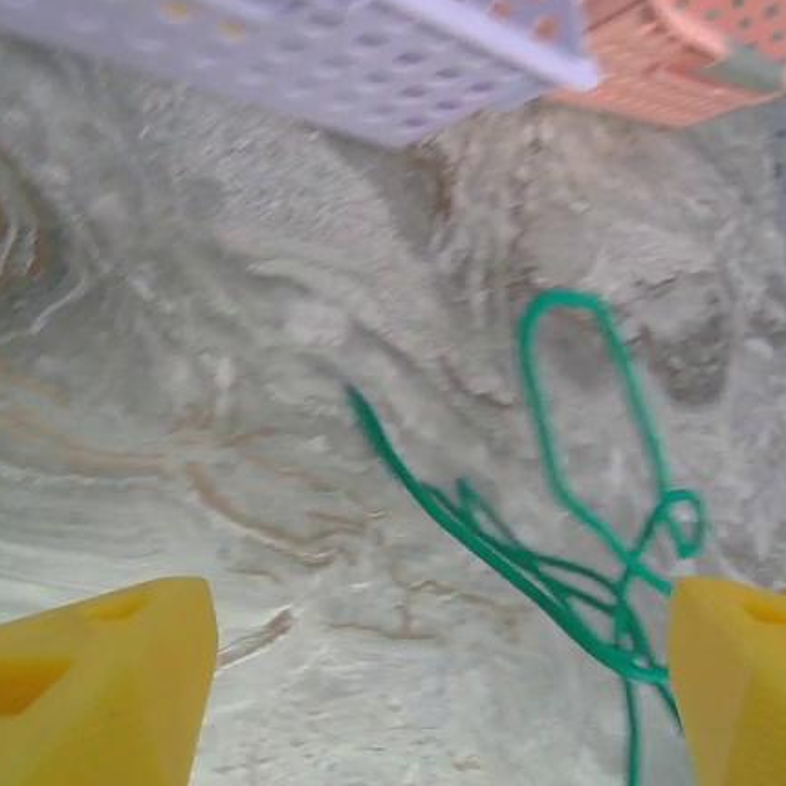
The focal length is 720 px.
Would a rightward motion of the gripper carry it away from the salmon-pink perforated plastic basket at pixel column 700, row 35? True or false? False.
For the perforated lilac plastic basket at pixel column 427, row 26, the stationary target, which direction must the salmon-pink perforated plastic basket at pixel column 700, row 35 be moved horizontally in the image? Left.
Does the salmon-pink perforated plastic basket at pixel column 700, row 35 have to move farther from or closer to the camera to get to the perforated lilac plastic basket at pixel column 427, row 26? Closer.
